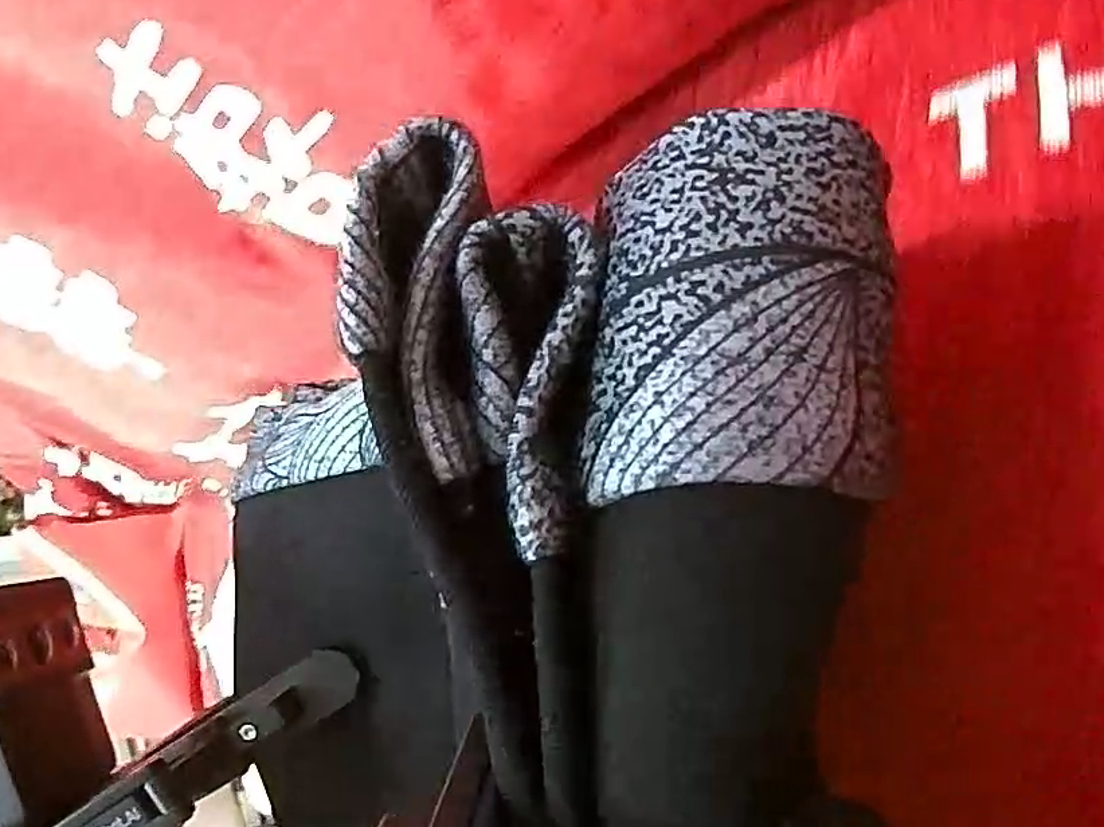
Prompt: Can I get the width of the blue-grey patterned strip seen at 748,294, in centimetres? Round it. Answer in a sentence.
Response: The breadth of the blue-grey patterned strip seen at 748,294 is about 4 centimetres.

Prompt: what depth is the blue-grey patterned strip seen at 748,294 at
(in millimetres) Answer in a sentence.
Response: Seen from the camera, the blue-grey patterned strip seen at 748,294 lies at a depth of 92 millimetres.

